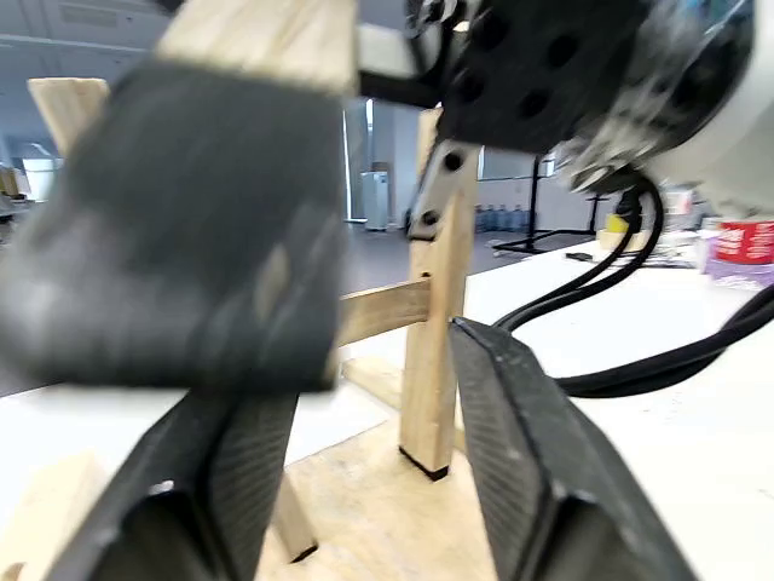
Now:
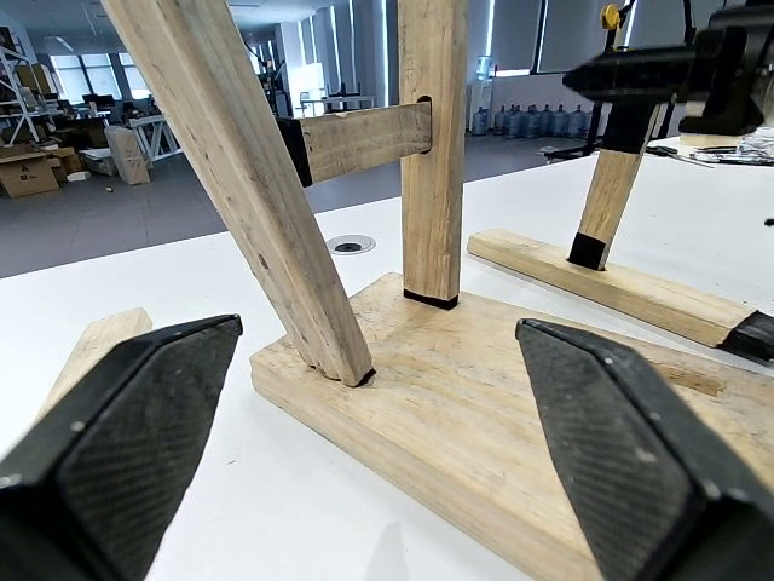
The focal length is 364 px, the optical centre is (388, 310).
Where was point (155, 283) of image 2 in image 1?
[106, 417]
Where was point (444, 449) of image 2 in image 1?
out of view
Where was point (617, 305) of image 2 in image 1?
hidden
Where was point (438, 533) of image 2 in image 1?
out of view
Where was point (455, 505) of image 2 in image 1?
out of view
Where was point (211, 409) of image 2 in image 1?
on the gripper
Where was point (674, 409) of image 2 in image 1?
on the gripper
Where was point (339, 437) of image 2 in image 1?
out of view
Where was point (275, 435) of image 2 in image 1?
out of view
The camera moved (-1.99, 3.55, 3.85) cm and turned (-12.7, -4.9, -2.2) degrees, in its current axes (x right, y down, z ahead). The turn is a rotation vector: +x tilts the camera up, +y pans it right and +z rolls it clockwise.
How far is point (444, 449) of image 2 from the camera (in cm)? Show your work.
In image 1: out of view, so can't triangulate
Depth by eye ≈ 14.8 cm
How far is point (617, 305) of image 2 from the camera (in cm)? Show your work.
In image 1: hidden, so can't triangulate
Depth by eye ≈ 28.1 cm
